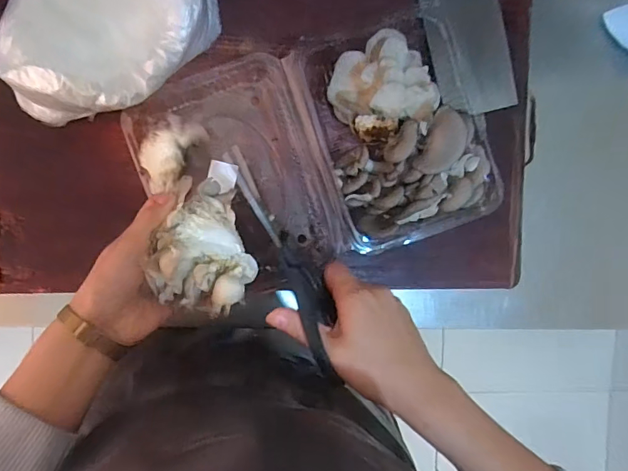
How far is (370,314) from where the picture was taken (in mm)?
345

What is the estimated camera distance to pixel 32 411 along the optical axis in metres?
0.293

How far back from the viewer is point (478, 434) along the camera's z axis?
0.331 metres

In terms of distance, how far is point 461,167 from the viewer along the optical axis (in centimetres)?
46.3

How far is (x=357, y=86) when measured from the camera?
471 mm

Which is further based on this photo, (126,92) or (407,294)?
(407,294)

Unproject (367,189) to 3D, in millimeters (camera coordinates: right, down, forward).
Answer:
(52, -46, 460)

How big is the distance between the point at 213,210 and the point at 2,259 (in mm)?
257

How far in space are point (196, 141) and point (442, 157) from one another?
23.9 centimetres

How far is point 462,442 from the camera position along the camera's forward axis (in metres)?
0.328

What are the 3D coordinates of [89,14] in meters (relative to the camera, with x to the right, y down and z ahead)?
(-0.200, -0.197, 0.395)

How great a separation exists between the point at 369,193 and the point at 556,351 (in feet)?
4.995

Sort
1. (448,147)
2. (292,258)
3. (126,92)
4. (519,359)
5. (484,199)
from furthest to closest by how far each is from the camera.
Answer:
(519,359)
(484,199)
(448,147)
(126,92)
(292,258)

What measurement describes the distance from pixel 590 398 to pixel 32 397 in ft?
5.727

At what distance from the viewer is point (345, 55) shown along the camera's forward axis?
0.468m

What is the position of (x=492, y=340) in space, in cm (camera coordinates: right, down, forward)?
(69.5, 41.0, 185.9)

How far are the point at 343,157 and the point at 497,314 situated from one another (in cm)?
29.2

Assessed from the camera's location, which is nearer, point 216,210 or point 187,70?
point 216,210

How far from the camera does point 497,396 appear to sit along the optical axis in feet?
6.083

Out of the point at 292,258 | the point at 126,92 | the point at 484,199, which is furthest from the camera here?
the point at 484,199

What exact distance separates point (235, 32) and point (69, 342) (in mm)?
348

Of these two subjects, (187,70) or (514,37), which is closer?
(187,70)

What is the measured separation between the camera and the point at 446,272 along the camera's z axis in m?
0.539
